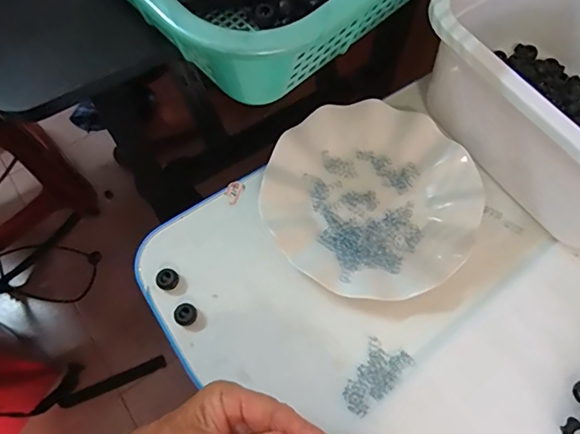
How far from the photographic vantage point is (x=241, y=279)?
1.299 feet

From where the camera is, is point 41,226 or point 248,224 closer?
point 248,224

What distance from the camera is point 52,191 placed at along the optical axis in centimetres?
99.9

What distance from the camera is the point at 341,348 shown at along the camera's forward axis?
37.7cm

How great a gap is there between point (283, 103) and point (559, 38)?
314 mm

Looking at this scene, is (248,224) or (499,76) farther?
(248,224)

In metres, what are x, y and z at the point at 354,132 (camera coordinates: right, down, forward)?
(0.061, -0.079, 0.444)

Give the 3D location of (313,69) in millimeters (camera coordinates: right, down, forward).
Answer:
(16, -105, 336)

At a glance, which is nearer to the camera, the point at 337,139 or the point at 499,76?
the point at 499,76

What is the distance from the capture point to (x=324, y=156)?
437 mm

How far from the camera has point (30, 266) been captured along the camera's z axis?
3.391ft

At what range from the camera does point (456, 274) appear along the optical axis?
0.404 m

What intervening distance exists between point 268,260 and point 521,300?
0.215 m

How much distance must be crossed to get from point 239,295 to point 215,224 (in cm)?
6.8

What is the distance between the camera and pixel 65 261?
1039 millimetres

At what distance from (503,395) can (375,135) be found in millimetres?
244

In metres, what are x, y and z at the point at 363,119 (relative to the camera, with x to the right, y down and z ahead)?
(0.069, -0.092, 0.444)

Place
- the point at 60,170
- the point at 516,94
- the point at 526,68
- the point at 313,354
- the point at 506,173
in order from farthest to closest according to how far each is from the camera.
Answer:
the point at 60,170 > the point at 526,68 > the point at 506,173 > the point at 313,354 > the point at 516,94

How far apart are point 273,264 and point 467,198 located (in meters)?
0.178

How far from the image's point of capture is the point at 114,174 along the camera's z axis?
1197mm

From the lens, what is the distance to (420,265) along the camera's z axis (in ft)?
1.287

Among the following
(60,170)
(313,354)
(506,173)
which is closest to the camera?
(313,354)
